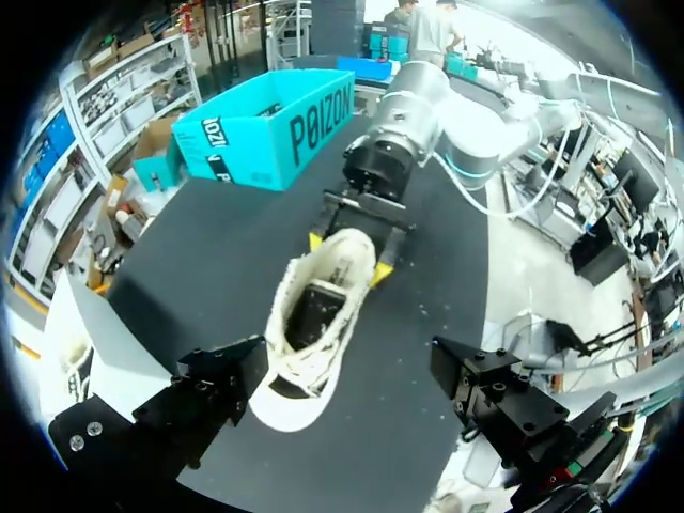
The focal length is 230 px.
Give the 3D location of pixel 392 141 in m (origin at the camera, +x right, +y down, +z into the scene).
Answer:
(0.052, -0.143, 0.236)

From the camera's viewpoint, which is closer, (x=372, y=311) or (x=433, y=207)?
(x=372, y=311)

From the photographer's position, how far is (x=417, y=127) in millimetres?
237

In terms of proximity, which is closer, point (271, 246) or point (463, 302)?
point (463, 302)

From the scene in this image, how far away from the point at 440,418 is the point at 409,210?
1.114 feet

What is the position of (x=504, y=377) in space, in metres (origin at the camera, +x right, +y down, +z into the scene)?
(0.059, 0.043, 0.062)

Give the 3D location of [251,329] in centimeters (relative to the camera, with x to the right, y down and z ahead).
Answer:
(-12.8, 8.9, 27.3)

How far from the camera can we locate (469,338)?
275 mm

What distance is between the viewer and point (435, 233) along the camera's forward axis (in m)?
0.37

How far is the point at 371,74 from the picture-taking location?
1002 mm

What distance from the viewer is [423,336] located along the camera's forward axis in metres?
0.28

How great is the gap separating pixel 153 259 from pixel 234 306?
22.9 cm

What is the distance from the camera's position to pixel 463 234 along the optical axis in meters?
0.37

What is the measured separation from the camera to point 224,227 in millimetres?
358

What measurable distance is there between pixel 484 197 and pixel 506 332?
0.81m

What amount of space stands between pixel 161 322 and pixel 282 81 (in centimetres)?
72.6

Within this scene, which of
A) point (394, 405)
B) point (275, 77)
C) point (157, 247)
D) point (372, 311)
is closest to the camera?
point (394, 405)

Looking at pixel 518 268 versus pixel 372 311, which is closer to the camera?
pixel 372 311

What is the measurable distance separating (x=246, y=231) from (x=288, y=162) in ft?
0.47

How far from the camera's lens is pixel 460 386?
7.3 cm

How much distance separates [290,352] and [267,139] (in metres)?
0.30

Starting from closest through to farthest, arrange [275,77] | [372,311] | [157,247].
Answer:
1. [372,311]
2. [157,247]
3. [275,77]

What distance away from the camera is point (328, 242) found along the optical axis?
0.28m
